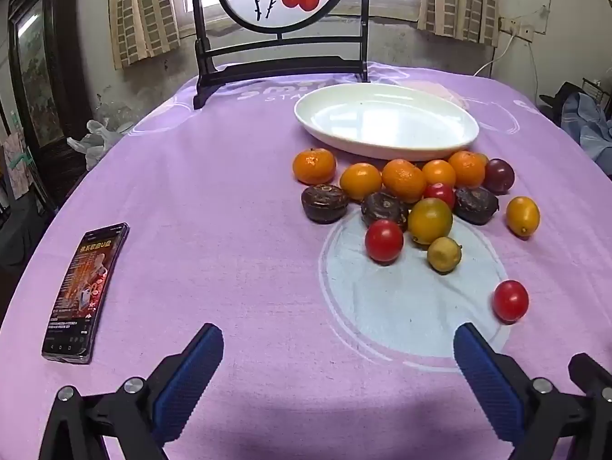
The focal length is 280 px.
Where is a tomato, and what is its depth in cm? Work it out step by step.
Location: (383, 241)
Opposite edges: (384, 219), (384, 262)
Apparent size = 262 - 219 = 43 px
Real size: about 3.3 cm
Depth = focal length * real size / apparent size = 280 * 3.3 / 43 = 21.5 cm
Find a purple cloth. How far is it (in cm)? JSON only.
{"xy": [307, 439], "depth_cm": 13.3}
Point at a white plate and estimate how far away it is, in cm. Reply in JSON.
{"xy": [383, 121], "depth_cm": 37.8}
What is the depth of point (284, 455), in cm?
12.6
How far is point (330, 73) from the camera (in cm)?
55.1
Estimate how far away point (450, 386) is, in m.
0.151
